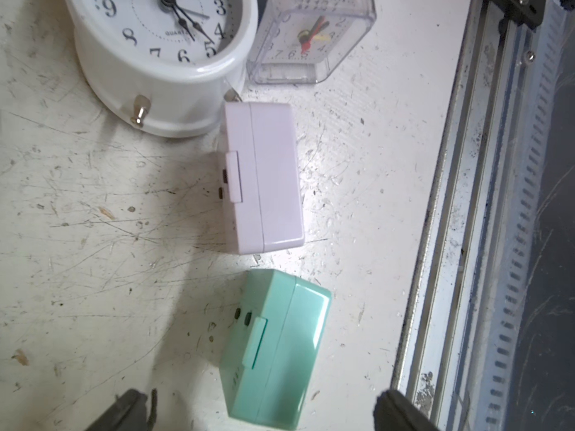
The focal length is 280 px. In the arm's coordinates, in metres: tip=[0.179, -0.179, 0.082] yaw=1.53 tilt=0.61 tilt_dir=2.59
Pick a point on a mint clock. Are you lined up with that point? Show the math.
Mint clock: pixel (276, 343)
Where the gripper would land if lowered vertically: (247, 381)
Offset right in the image ≈ 0.012 m
Offset up in the image ≈ 0.014 m
Image right, in the arm's axes = (cos(yaw), sin(yaw)) = (cos(1.53), sin(1.53)) = (0.041, 0.999)
Image up, in the arm's axes = (-sin(yaw), cos(yaw)) = (-0.999, 0.041)
Move = offset right * image right + offset up * image up = 0.012 * (0.041, 0.999) + 0.014 * (-0.999, 0.041) = (-0.013, 0.013) m
Target = tip + move = (0.179, -0.179) + (-0.013, 0.013) = (0.166, -0.166) m
Length of the move = sqrt((-0.013)^2 + 0.013^2) = 0.018 m
Lined up (within 0.02 m)? 0.018 < 0.02, so yes
